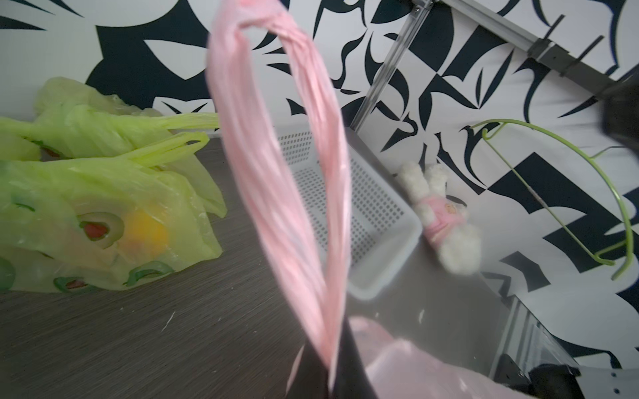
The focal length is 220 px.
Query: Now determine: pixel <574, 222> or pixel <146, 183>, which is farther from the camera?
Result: pixel <574, 222>
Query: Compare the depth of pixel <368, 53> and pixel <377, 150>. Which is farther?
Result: pixel <377, 150>
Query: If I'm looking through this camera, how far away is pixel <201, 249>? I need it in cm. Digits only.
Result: 31.8
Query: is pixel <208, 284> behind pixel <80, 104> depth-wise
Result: Yes.
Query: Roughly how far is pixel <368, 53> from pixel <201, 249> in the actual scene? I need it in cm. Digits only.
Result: 68.8
